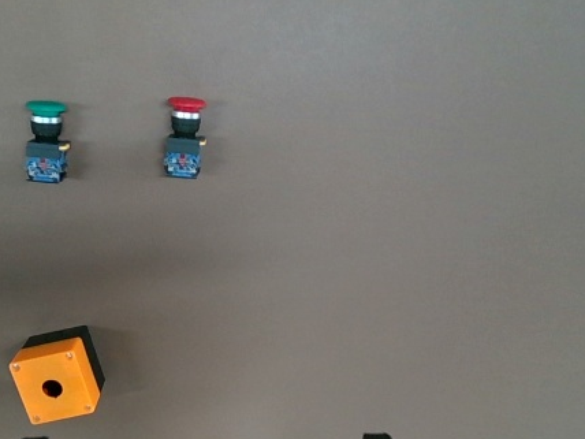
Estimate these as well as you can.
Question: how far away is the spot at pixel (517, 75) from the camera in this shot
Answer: 0.581m.

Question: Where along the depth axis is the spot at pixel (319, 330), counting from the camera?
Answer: 0.624m.

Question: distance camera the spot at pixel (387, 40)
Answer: 0.554m.

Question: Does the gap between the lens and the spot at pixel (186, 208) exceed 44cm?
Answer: Yes.

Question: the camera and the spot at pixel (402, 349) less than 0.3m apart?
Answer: No.

